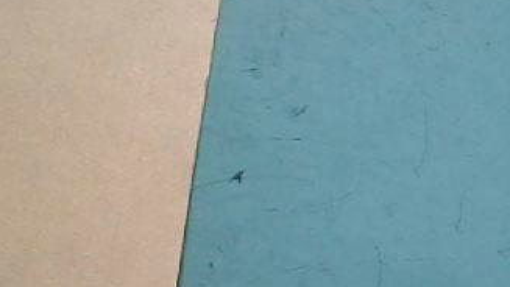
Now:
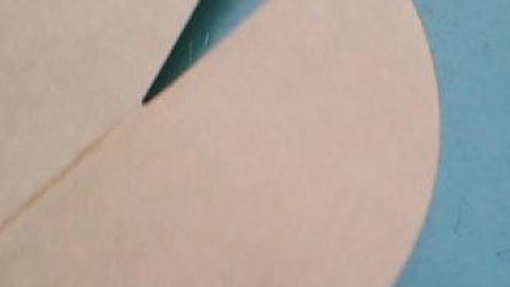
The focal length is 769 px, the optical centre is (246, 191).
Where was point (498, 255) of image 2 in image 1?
[499, 253]
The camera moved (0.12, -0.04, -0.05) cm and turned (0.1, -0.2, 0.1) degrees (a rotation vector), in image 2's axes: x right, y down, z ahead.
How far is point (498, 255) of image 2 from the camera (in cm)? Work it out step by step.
Match in image 1: (499, 253)
Lens distortion: small
With the camera's turn undone = (499, 253) rotated by (-0.1, 0.2, -0.1) degrees = (502, 254)
Shift in x = 502 - 498 = 4 px, too small to triangulate
Depth ≈ 25.5 cm
